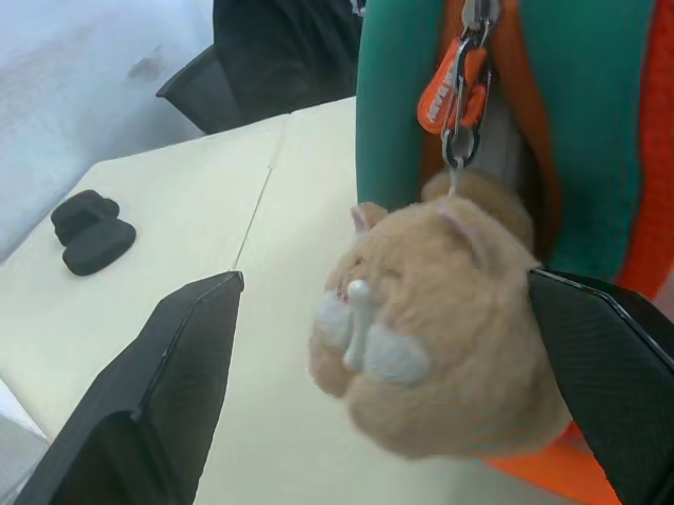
Prompt: Could you tell me the width of the tan plush animal charm near (442, 337)?
Response: 5.6 cm.

Prompt: Say the depth of the tan plush animal charm near (442, 337).
Response: 9.1 cm.

